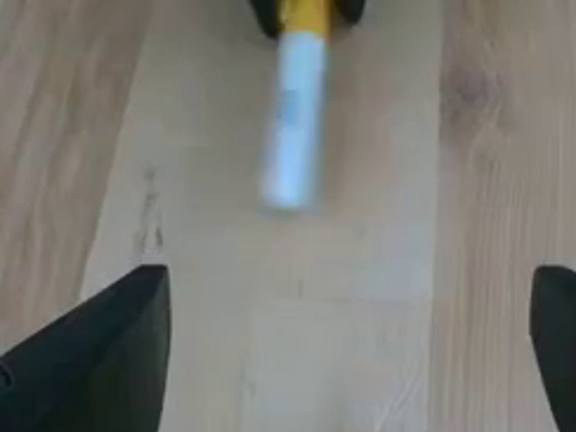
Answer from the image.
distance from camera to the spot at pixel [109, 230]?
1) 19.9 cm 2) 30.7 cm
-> 1)
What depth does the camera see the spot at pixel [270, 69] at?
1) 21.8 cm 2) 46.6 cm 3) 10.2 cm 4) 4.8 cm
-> 1)
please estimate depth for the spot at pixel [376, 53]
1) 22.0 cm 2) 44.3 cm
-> 1)
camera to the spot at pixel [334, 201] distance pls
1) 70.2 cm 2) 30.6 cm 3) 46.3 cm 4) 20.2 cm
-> 4)
